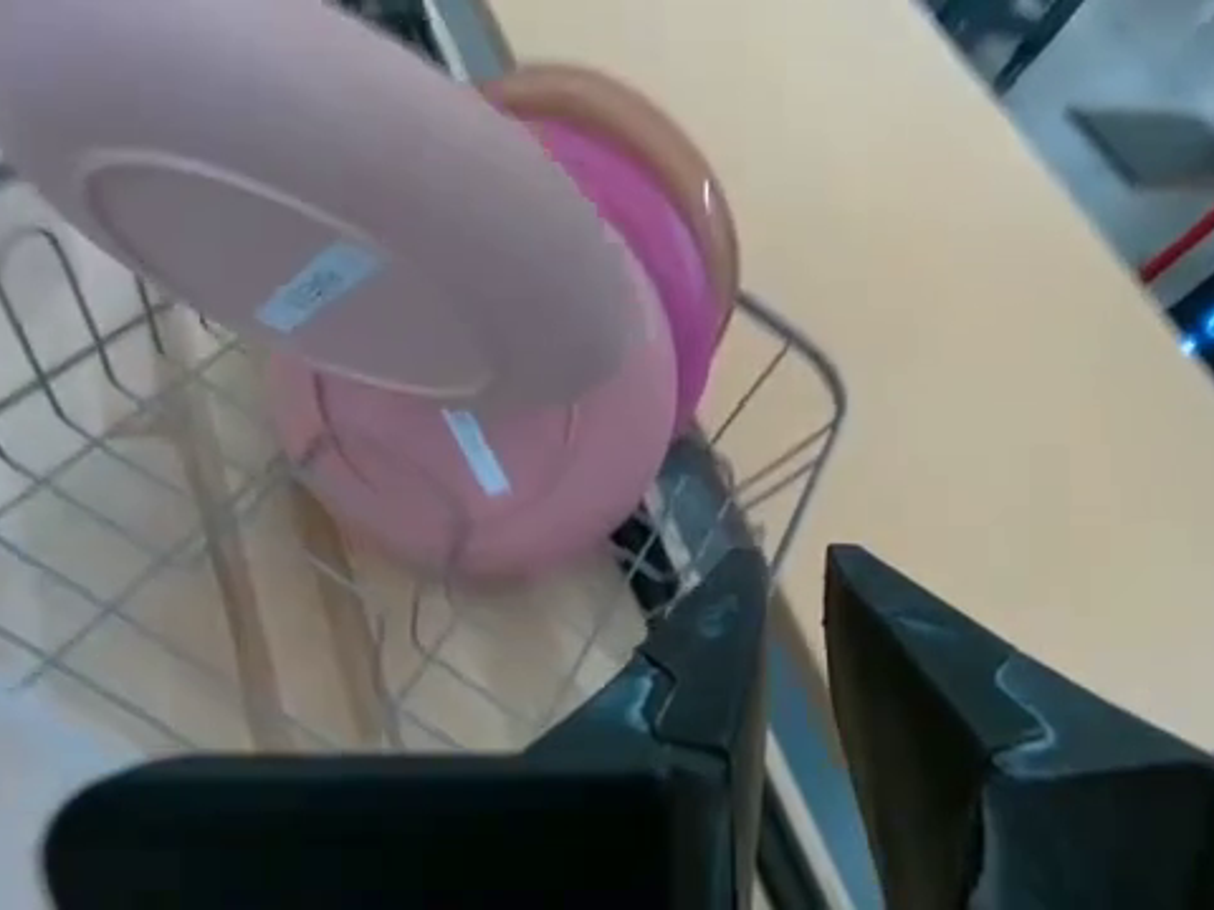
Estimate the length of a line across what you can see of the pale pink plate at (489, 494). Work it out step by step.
Physical span ≈ 17.2 cm
Edge pixels: (312, 487), (673, 397)
Span in pixels = √((673 − 312)² + (487 − 397)²) = 372 px
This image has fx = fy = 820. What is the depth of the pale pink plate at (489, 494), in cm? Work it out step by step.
Distance = focal length × physical span / span in pixels = 820 × 17.2 / 372 = 37.9 cm
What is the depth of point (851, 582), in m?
0.09
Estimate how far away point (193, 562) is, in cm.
37.8
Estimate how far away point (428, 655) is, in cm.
40.0
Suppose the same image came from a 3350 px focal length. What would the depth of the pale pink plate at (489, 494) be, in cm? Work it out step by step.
Distance = focal length × physical span / span in pixels = 3350 × 17.2 / 372 = 154.9 cm
